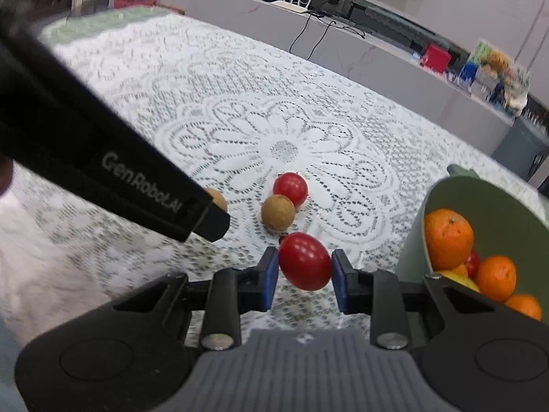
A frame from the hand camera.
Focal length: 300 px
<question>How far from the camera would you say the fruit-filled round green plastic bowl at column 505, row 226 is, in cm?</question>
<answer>~23.3 cm</answer>
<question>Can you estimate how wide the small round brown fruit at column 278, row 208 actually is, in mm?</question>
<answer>~26 mm</answer>
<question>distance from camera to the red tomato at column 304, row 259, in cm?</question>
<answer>~14.3 cm</answer>
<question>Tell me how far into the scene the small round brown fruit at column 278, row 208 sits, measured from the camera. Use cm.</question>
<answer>~21.7 cm</answer>
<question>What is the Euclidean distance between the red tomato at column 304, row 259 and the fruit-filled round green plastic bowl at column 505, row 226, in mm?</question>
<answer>~209 mm</answer>
